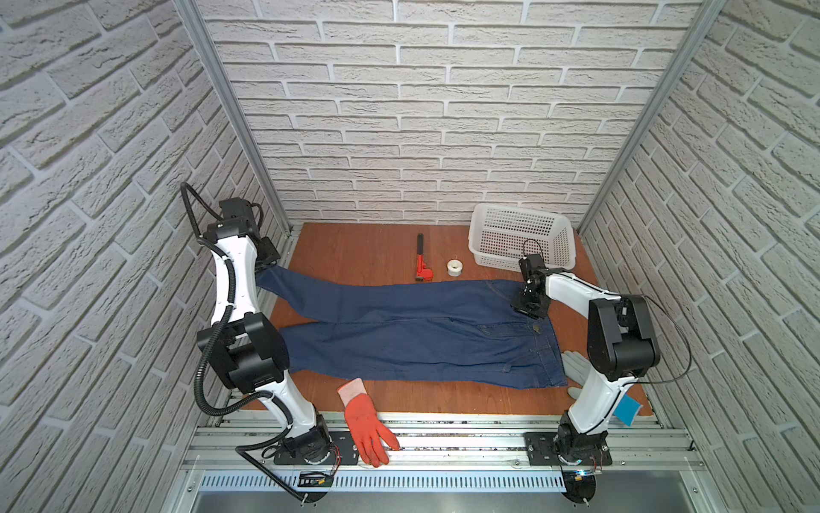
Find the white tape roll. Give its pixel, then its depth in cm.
(455, 268), 110.0 cm
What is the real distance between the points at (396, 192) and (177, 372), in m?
0.823
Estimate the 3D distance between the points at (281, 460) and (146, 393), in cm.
31.9
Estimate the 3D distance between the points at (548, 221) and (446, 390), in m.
0.732
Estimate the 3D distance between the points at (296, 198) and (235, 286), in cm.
75.1
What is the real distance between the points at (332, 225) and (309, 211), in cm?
10.0
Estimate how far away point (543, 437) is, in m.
0.780
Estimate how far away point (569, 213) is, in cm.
124.3
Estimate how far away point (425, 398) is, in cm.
83.7
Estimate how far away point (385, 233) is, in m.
1.234
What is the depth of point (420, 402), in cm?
83.0
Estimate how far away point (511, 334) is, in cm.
93.4
